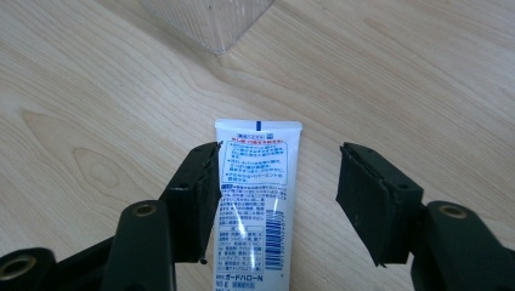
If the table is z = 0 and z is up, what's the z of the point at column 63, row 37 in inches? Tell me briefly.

The point at column 63, row 37 is 0.0in above the table.

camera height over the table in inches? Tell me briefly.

The lens's height over the table is 7.2in.

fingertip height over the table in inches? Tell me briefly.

The tool tip's height over the table is 2.9in.

